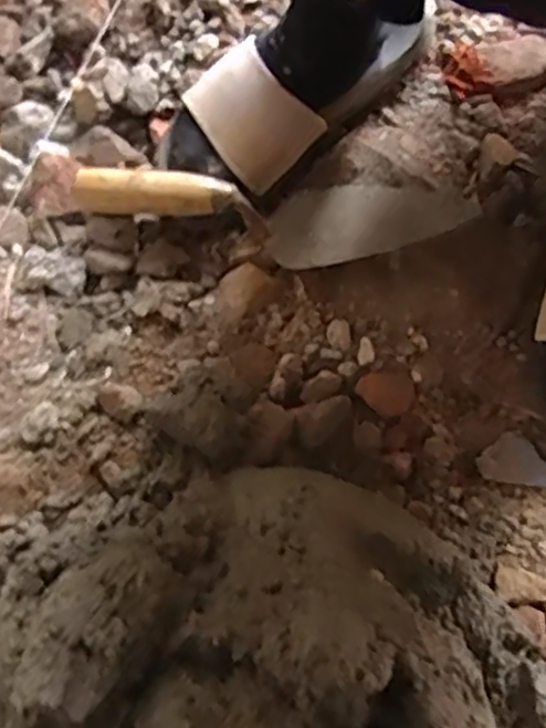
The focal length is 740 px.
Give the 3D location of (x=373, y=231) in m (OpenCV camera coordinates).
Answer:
(0.075, -0.100, 0.557)

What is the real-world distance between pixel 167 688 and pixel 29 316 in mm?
321

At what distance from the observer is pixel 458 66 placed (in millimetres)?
633

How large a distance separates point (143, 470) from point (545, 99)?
0.456 meters

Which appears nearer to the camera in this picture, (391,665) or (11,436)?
(391,665)

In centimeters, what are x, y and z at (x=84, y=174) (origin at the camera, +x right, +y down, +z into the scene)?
(-14.6, -14.7, 57.4)

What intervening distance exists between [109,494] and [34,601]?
111mm

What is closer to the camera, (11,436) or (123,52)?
(11,436)

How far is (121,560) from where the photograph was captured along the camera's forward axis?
16.37 inches

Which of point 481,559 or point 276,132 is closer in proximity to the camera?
point 481,559

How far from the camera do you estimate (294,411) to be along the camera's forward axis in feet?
1.785

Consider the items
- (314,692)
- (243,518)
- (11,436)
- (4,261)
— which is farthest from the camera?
(4,261)

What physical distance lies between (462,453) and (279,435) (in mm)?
137

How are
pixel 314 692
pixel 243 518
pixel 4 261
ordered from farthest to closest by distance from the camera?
1. pixel 4 261
2. pixel 243 518
3. pixel 314 692

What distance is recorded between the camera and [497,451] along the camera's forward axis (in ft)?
1.809

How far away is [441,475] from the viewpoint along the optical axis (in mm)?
546

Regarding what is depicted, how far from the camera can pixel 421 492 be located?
1.751 ft

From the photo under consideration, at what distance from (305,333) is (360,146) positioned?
167mm

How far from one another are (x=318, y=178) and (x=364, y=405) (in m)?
0.196

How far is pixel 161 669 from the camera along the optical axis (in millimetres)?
400

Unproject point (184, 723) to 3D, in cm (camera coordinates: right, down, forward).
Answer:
(-4.2, 16.9, 35.1)

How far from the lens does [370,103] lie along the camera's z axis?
0.625 m

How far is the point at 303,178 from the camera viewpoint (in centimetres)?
62.3
